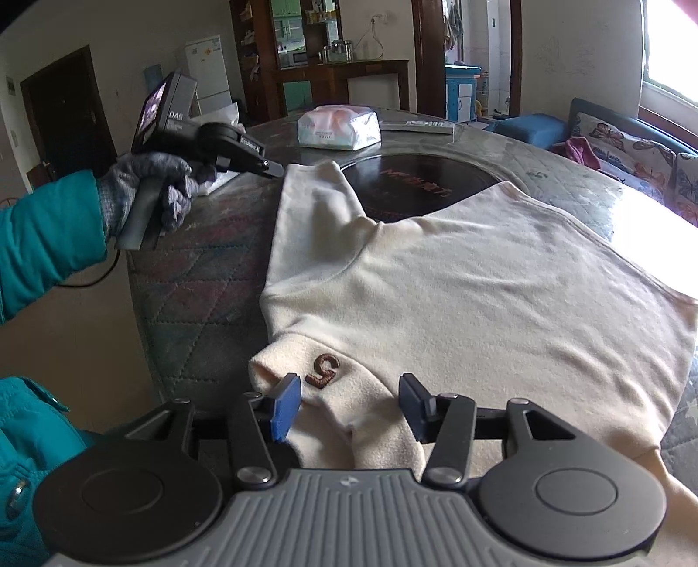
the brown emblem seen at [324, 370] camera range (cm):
18
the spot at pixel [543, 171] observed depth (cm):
40
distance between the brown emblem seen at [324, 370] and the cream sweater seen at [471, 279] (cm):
13
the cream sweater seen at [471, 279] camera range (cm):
24
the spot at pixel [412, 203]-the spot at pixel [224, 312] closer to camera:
spot at pixel [224, 312]
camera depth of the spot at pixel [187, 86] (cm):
24
